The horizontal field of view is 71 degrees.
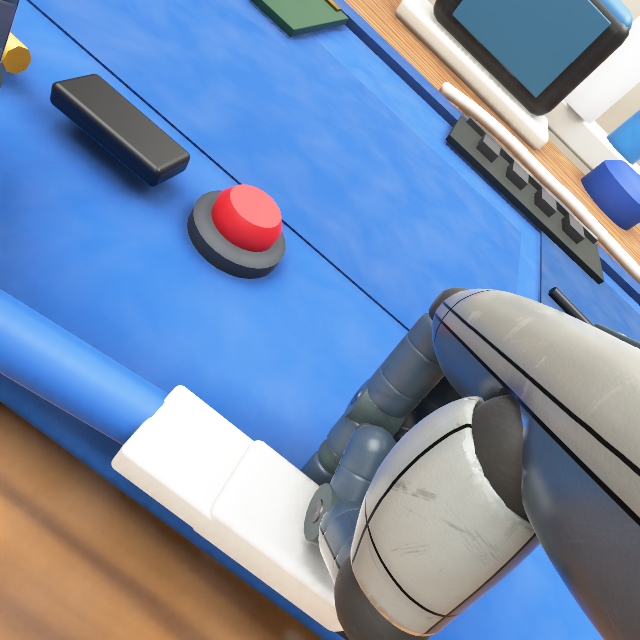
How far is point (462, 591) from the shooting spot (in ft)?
0.262

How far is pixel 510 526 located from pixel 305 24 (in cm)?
49.4

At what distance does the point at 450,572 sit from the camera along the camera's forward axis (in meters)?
0.078

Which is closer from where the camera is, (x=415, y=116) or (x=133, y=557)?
(x=133, y=557)

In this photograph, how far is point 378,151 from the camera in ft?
1.309

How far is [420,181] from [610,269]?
0.354 metres

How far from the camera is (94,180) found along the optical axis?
20.7 cm

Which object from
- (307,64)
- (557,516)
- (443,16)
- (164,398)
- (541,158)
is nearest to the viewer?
(557,516)

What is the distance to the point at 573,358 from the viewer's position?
0.244ft

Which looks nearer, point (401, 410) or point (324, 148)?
point (401, 410)

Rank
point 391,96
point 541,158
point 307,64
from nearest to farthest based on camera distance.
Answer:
point 307,64 < point 391,96 < point 541,158

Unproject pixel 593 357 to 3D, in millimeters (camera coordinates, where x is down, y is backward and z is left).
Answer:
(6, -73, -45)

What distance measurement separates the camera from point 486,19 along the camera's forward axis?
0.730 meters

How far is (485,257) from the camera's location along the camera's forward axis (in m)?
0.405

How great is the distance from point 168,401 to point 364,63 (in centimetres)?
50.4

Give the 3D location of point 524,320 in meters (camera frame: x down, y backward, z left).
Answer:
(0.000, -0.092, -0.042)

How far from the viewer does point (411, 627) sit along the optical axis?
0.281 feet

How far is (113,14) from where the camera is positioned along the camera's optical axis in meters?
0.284

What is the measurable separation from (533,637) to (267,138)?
0.321m

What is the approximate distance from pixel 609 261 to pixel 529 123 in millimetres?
316

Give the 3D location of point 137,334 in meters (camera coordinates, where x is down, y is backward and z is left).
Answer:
(0.006, -0.178, 0.073)

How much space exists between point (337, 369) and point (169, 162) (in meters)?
0.129

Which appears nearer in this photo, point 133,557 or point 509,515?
point 509,515
